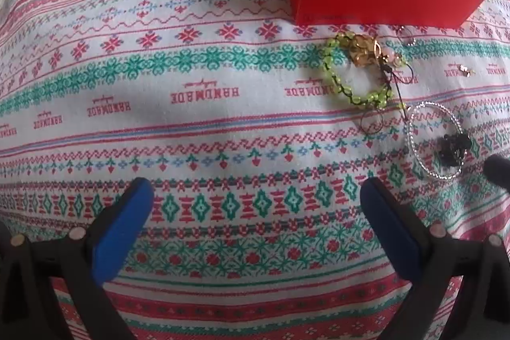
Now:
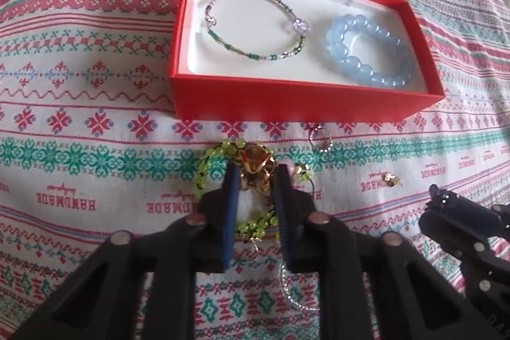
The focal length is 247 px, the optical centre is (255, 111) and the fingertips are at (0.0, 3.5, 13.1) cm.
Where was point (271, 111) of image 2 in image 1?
[366, 14]
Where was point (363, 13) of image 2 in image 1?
out of view
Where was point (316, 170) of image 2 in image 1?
[408, 60]
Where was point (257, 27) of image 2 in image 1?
out of view
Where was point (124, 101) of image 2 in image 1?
[248, 14]
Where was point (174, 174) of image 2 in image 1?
[303, 64]
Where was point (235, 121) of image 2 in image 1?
[341, 24]
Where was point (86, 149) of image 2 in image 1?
[223, 49]
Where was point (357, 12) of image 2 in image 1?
out of view
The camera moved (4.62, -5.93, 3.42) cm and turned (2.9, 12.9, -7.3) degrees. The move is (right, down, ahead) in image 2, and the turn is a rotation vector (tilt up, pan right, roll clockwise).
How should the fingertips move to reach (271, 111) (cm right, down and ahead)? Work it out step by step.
Match in image 1: (366, 14)
Lens distortion: too large to triangulate
Depth ≈ 14.4 cm
Right of the camera = (x − centre x) × depth ÷ focal length = (271 − 255) × 14.4 ÷ 247 = 0.9 cm
Down from the camera = (y − centre y) × depth ÷ focal length = (111 − 111) × 14.4 ÷ 247 = 0.0 cm
Offset = (right, down, depth) − fingertips = (0.9, 0.0, 14.4) − (0.0, 3.5, 13.1) = (0.9, -3.5, 1.3) cm
Would the fingertips close on that exact spot? no
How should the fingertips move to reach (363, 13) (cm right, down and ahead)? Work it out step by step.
Match in image 1: out of view, so can't triangulate
Depth ≈ 16.7 cm
Right of the camera ≈ 8.4 cm
Down from the camera ≈ -7.6 cm
Offset = (right, down, depth) − fingertips = (8.4, -7.6, 16.7) − (0.0, 3.5, 13.1) = (8.4, -11.1, 3.6) cm
Would the fingertips close on that exact spot? no
